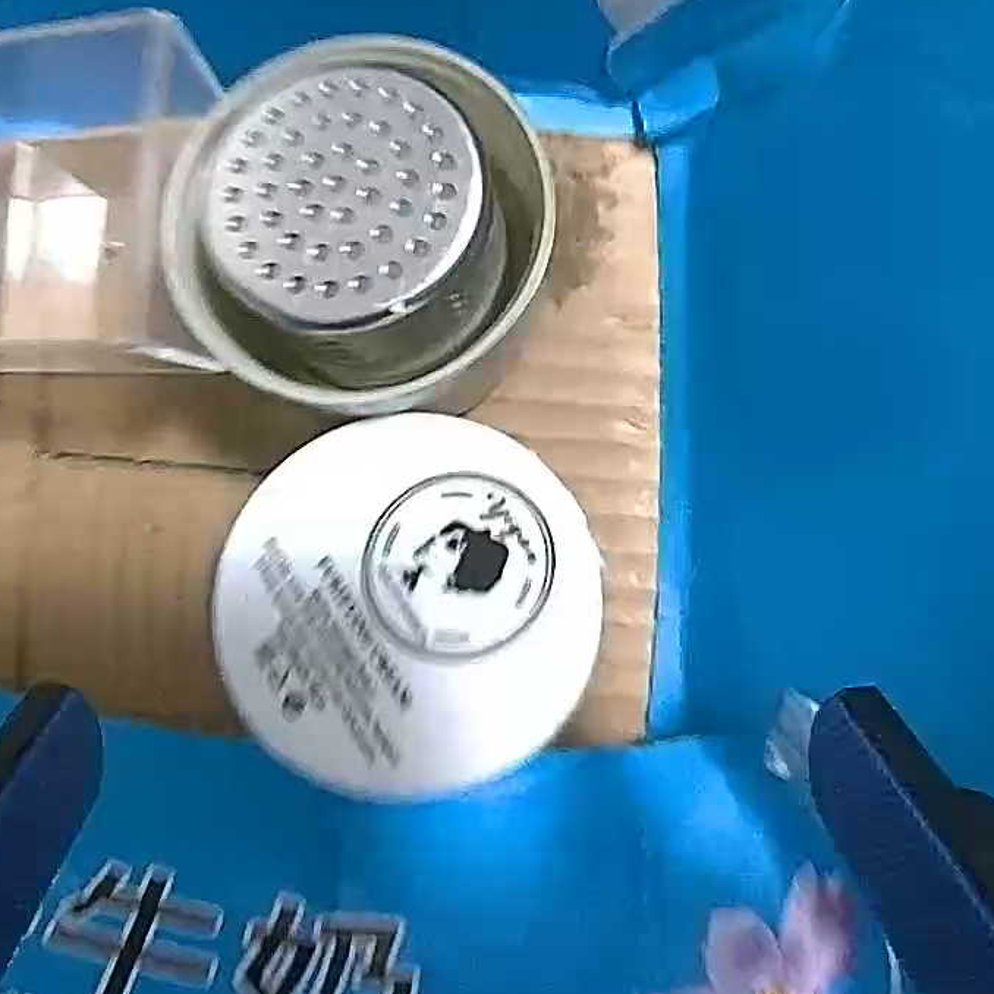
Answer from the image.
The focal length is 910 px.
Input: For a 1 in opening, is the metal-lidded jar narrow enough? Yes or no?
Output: No
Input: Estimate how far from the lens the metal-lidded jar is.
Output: 5.5 in
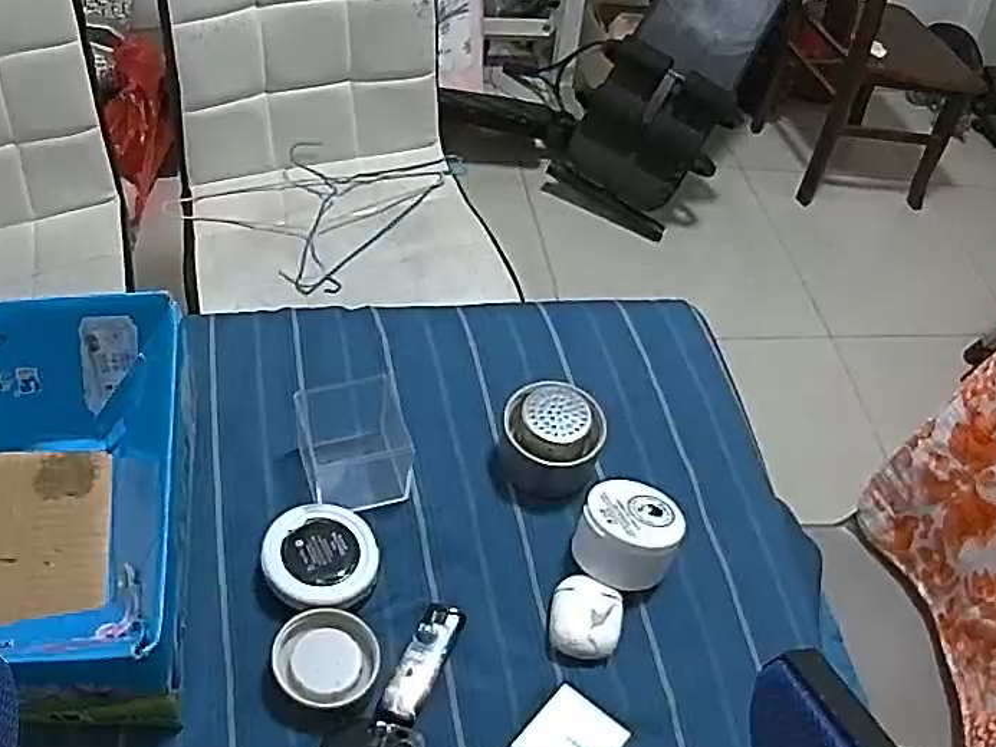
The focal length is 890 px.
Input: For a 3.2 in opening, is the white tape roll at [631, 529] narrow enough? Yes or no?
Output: Yes
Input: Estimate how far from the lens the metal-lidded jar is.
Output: 22.4 in
